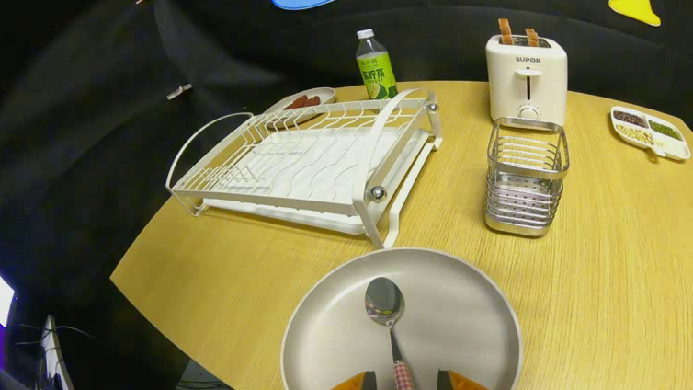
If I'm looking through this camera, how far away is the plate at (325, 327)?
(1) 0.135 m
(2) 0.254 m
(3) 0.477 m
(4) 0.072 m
(2) 0.254 m
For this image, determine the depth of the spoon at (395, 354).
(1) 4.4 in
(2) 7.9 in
(2) 7.9 in
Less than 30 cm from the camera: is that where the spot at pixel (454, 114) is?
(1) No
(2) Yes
(1) No
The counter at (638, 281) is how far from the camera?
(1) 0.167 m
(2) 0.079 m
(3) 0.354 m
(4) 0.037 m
(1) 0.167 m
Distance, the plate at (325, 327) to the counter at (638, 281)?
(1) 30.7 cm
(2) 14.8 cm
(1) 30.7 cm
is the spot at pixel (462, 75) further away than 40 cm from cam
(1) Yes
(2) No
(1) Yes
